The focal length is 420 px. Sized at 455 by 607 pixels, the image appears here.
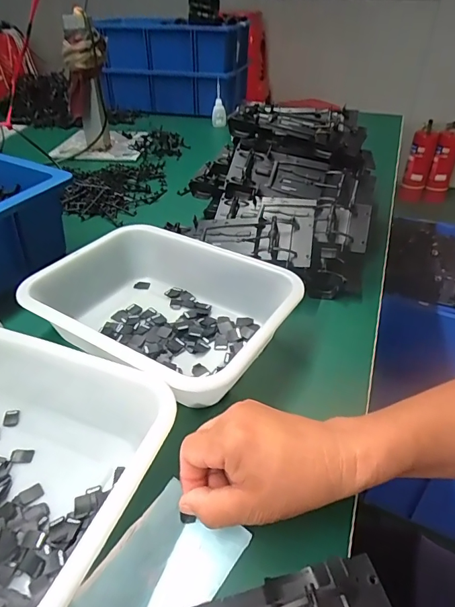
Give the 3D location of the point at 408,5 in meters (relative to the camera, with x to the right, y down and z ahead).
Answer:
(0.791, -1.305, 1.815)

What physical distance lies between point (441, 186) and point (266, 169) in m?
2.406

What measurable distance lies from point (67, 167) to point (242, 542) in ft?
2.602

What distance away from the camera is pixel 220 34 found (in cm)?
104.2

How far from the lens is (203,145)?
1.000 meters

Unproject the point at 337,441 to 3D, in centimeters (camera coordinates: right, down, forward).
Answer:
(7.0, 8.8, 26.6)

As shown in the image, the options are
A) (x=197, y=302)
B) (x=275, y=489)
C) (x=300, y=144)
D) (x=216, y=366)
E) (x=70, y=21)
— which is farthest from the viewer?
(x=70, y=21)

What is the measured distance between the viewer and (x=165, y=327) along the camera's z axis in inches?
17.45

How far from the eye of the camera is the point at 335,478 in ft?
0.838

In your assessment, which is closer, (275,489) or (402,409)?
(275,489)

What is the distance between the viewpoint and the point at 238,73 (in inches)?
48.40

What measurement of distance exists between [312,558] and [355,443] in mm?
76

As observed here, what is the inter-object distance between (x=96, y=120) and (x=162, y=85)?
38.7 centimetres

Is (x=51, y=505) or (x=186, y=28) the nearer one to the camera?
(x=51, y=505)

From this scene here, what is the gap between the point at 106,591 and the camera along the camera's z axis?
0.256 m

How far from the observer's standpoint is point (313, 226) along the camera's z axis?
0.508 m

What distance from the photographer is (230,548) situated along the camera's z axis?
276 millimetres

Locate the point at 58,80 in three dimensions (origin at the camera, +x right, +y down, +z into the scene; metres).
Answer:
(-0.473, -0.625, 1.166)

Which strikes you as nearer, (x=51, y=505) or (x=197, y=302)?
(x=51, y=505)

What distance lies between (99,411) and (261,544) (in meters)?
0.168

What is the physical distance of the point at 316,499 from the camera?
25.4cm

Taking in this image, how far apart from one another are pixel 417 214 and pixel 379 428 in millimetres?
2403

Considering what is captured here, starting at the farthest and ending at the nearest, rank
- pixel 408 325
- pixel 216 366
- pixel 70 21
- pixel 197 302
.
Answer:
pixel 408 325, pixel 70 21, pixel 197 302, pixel 216 366
